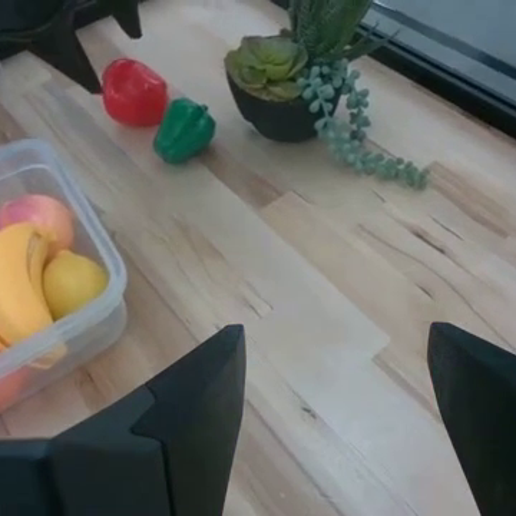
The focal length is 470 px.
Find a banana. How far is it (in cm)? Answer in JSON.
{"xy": [13, 310], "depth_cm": 26.9}
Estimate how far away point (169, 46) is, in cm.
52.3
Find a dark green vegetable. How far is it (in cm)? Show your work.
Location: (185, 135)
Edges: (173, 163), (197, 105)
Span in the image = sqrt((197 - 173)^2 + (163 - 105)^2) = 63 px
Actual span ≈ 5.2 cm
Distance from the camera = focal length * actual span / span in the image = 470 * 5.2 / 63 = 38.8 cm
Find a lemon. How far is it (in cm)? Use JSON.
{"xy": [73, 274], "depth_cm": 29.6}
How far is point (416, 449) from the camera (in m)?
0.267
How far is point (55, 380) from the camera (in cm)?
29.7
